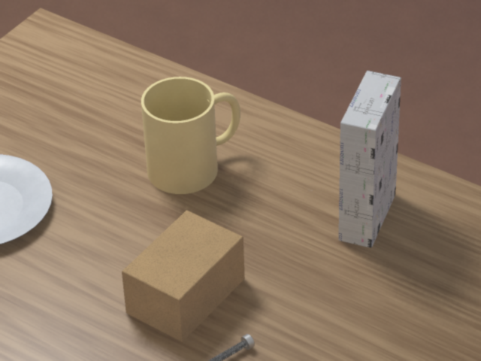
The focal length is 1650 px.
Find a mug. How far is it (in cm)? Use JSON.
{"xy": [184, 142], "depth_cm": 184.5}
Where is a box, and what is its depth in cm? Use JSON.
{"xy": [368, 158], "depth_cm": 173.6}
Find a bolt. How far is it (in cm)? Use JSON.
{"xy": [236, 348], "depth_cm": 170.1}
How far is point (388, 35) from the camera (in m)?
3.311
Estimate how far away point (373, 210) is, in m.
1.788
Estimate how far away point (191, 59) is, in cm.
326.9
